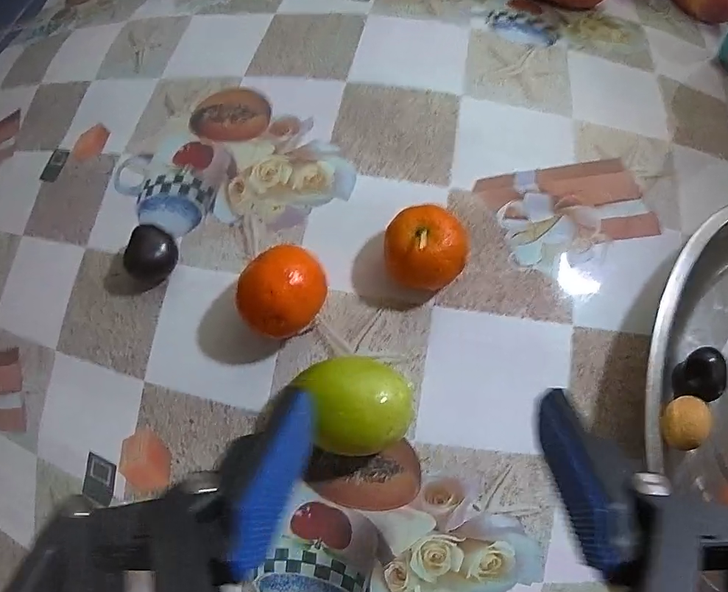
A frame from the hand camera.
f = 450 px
- the spot at pixel [301, 448] camera range: 4 in.
- the spot at pixel [385, 129] camera distance: 9 in.
- the spot at pixel [31, 258] distance to camera: 9 in.
- viewer distance to the spot at pixel [582, 126]: 9 in.
